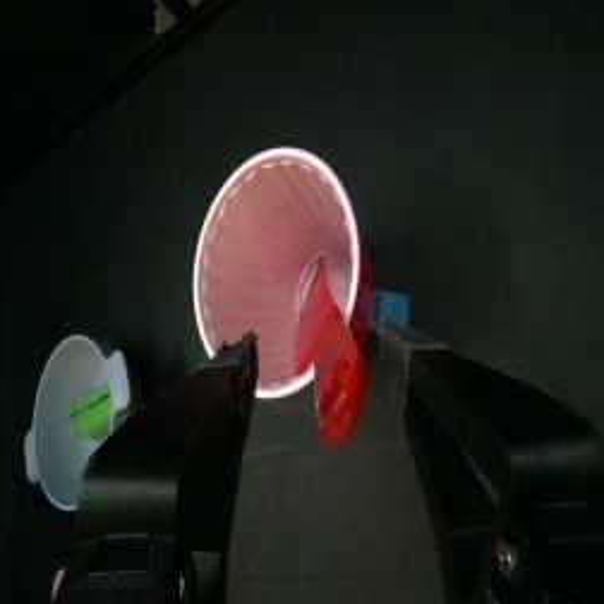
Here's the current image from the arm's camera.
**Question:** Range to the point at (x=358, y=478) in centimetres? Digits only.
**Answer:** 26.8

**Question:** Guess how far the point at (x=17, y=559) is from the lens. [centimetres] Digits only.
**Answer:** 43.8

**Question:** Camera-to-point at (x=303, y=128) range in centimetres? Digits only.
**Answer:** 32.0

**Question:** How far does the camera sit from the point at (x=37, y=291) in centimetres? Digits only.
**Answer:** 48.1

